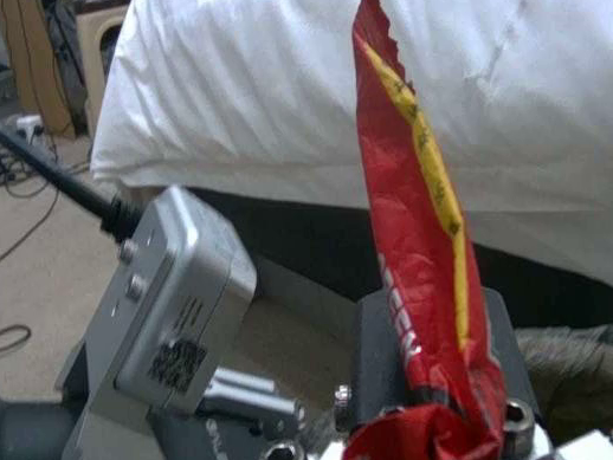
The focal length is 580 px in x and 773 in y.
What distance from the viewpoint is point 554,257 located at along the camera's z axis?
485 mm

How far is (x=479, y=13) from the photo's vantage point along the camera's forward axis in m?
0.45

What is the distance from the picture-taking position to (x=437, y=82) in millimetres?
481

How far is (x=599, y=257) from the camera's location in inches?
17.40

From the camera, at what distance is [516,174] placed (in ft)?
1.48

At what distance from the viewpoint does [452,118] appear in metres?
0.48

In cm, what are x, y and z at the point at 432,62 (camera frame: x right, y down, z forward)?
(10.7, -10.6, 48.4)

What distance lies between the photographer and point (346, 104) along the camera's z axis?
1.850 ft

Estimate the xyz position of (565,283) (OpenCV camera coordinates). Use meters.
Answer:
(0.241, 0.037, 0.511)

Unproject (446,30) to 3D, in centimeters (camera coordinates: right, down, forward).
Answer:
(11.7, -12.3, 47.3)

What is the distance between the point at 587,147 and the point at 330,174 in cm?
28.2

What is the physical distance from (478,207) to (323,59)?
0.630 feet

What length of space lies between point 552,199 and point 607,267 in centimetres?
6.5

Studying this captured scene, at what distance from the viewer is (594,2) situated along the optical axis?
14.65 inches

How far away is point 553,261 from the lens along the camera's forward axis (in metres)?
0.49
